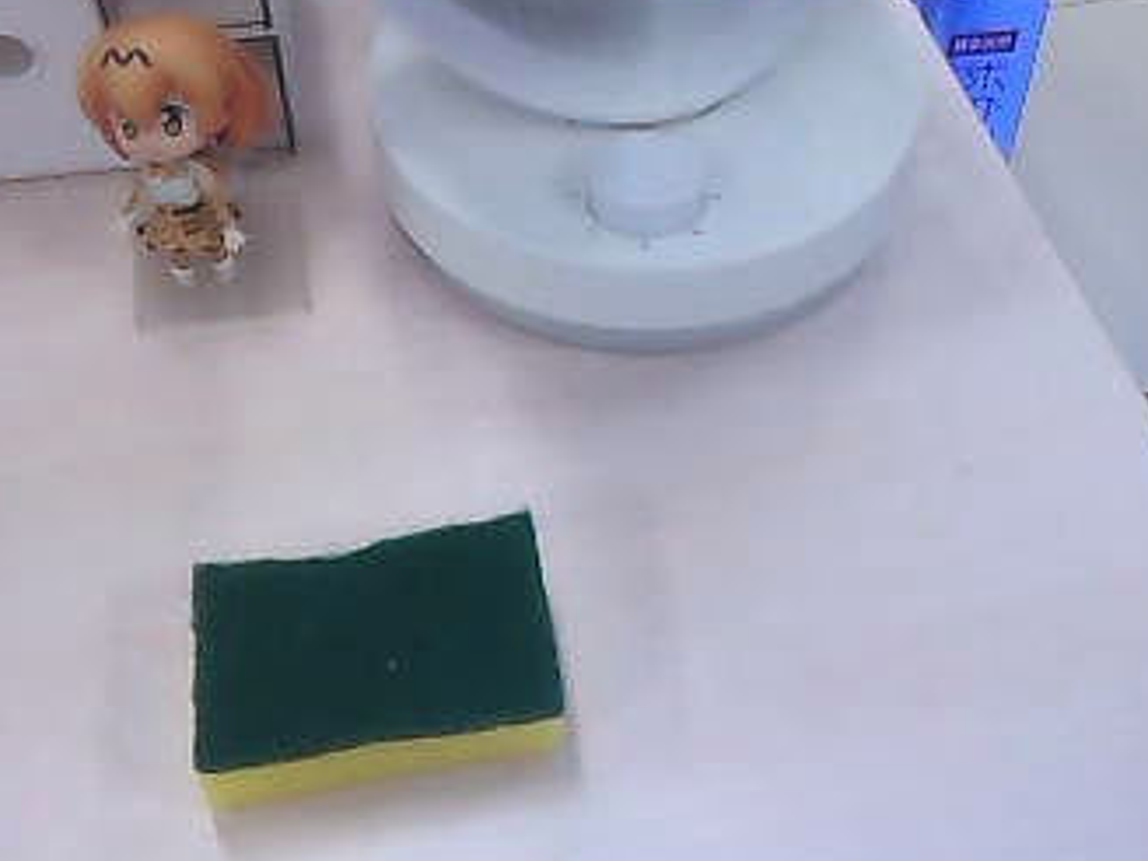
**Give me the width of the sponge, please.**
2.6 inches

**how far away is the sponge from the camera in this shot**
18.0 inches

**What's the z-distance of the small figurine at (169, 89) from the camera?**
20.3 inches

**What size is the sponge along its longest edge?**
4.0 inches

